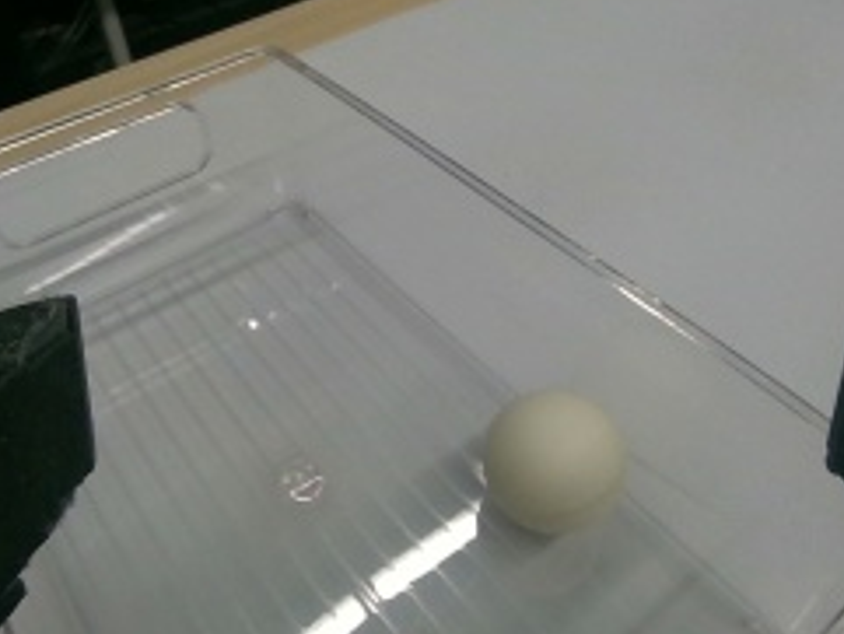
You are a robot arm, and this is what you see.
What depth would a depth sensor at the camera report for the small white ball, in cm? 21.0cm
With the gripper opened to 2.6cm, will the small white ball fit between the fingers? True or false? false
